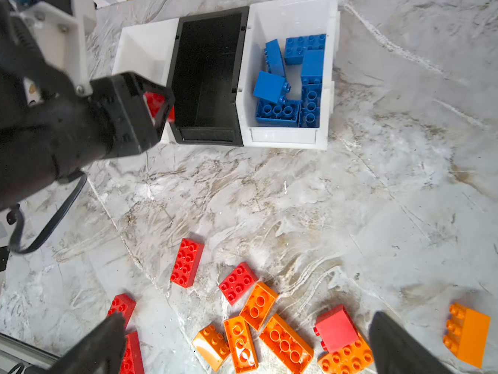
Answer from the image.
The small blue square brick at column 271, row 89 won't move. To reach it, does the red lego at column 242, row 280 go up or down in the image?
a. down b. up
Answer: b
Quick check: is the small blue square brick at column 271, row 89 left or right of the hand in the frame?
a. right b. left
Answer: a
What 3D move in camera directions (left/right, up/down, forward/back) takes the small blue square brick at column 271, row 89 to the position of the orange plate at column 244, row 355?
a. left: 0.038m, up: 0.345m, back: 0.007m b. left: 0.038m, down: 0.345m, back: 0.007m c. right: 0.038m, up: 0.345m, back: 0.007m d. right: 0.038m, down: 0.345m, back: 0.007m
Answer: b
